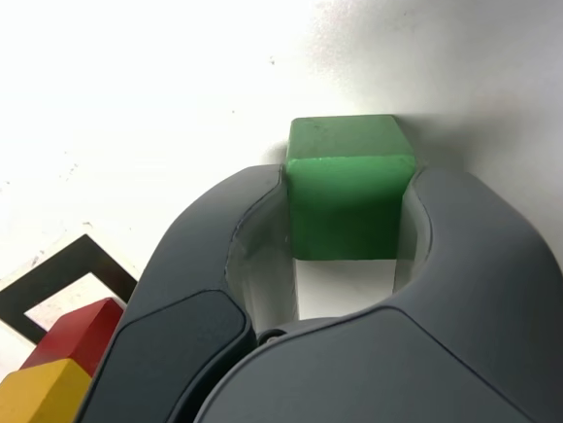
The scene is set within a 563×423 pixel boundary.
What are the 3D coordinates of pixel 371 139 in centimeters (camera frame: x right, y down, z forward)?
(2.9, -2.3, 11.9)

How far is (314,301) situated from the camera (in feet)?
0.661

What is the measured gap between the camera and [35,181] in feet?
0.580

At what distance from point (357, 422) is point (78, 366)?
6.84 inches

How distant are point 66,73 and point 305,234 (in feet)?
0.377

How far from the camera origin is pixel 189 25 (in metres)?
0.136

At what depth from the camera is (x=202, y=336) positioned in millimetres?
67

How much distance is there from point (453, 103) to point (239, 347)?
0.123 m

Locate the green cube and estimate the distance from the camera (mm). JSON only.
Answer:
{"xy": [351, 204], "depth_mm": 114}

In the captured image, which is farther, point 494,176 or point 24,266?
point 24,266

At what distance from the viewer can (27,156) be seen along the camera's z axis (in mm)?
170

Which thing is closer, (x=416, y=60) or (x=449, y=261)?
(x=449, y=261)

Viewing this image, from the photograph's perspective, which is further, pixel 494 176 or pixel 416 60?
pixel 494 176

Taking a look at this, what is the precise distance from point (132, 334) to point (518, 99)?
5.91 inches

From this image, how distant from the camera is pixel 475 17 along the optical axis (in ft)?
0.415

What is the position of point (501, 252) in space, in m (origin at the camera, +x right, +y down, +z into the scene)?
(0.042, 0.008, 0.071)

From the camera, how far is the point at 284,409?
0.052 meters

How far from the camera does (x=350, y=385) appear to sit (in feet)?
0.176
